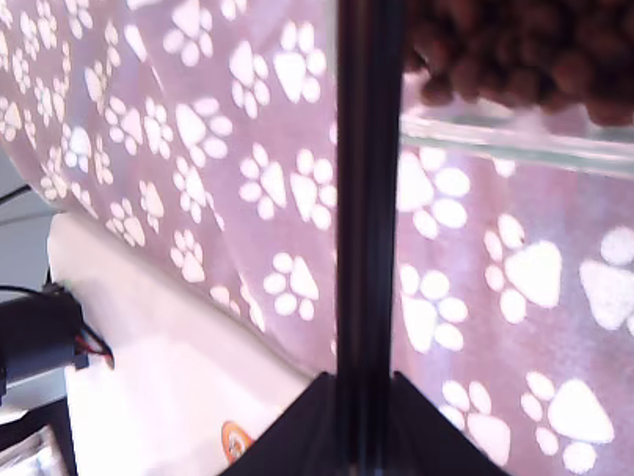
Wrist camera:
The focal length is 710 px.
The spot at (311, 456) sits 3.8 inches from the camera.
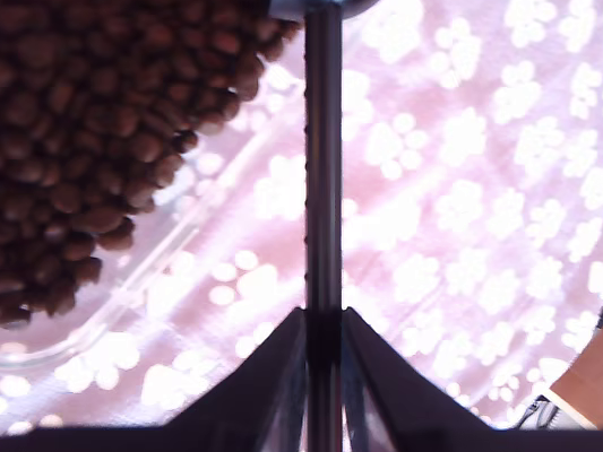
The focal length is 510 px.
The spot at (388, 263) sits 11.1 inches from the camera.
